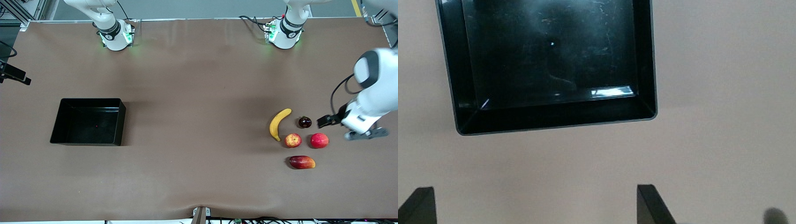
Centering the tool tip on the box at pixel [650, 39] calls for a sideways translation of sixteen centimetres to the right.
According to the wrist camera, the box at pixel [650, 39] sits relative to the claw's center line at six centimetres up.
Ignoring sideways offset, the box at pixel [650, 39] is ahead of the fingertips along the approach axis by thirty-seven centimetres.
